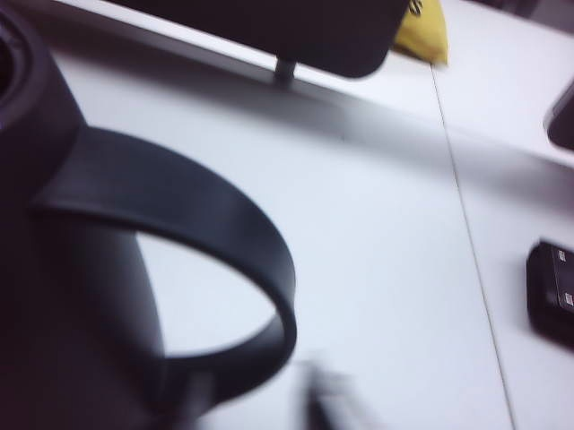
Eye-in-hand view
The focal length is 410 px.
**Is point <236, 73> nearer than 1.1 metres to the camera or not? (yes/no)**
yes

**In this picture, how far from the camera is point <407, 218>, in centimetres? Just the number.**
35.0

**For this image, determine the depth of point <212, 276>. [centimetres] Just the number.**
26.0

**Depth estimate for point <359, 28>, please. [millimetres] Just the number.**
418

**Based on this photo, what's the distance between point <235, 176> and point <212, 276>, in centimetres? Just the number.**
10.3

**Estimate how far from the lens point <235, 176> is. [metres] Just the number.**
0.335

